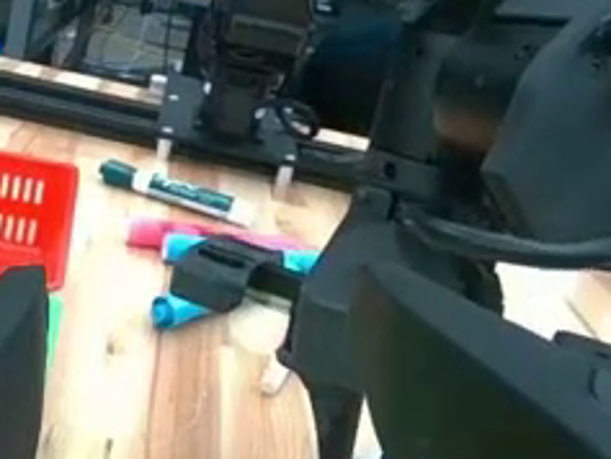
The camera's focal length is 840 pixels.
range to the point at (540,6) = 26.0 cm.
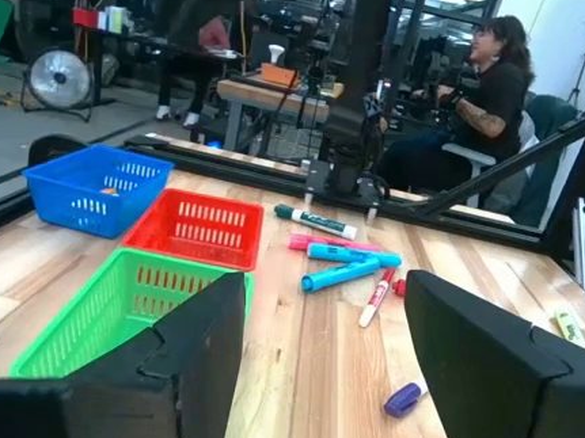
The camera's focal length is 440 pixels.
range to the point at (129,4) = 378.7 cm.
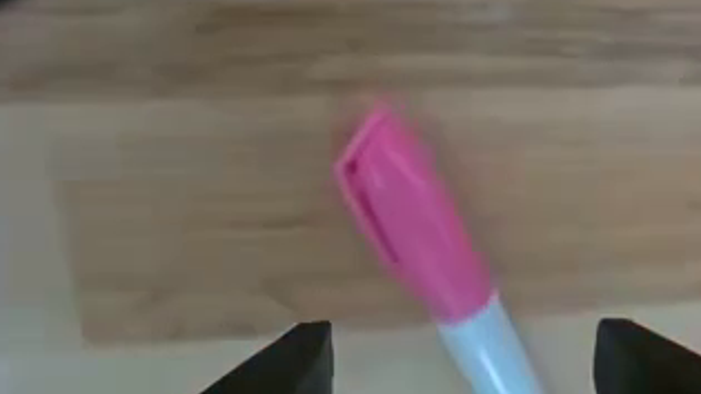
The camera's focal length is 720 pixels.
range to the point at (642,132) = 12.5 cm.
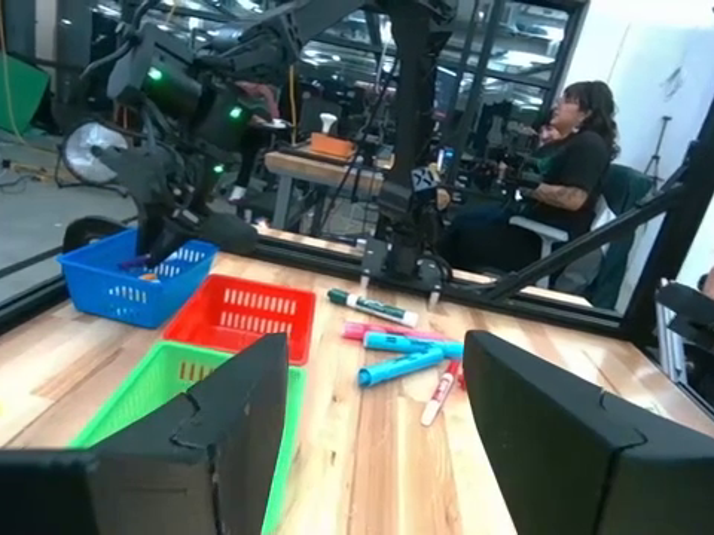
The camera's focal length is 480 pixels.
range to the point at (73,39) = 413.1 cm.
